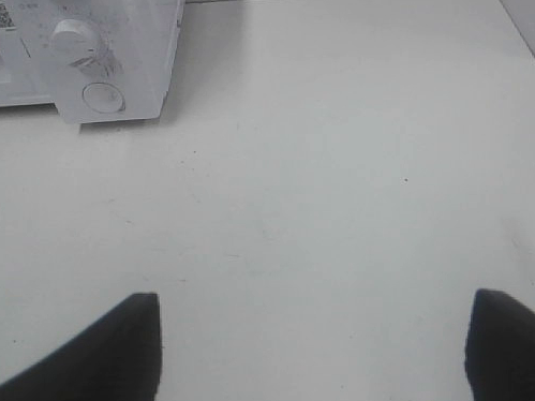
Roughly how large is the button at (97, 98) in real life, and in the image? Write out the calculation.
Physical size ≈ 3.6 cm
Endpoints: (83, 98), (122, 98)
Apparent size = 122 − 83 = 39 px
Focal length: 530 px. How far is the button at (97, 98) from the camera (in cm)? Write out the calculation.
Distance from the camera = focal length × physical size / apparent size = 530 × 3.6 / 39 = 48.9 cm
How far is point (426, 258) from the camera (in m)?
0.43
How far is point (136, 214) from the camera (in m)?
0.47
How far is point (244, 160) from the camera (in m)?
0.51
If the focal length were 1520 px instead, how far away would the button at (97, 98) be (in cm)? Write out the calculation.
Distance from the camera = focal length × physical size / apparent size = 1520 × 3.6 / 39 = 140.3 cm
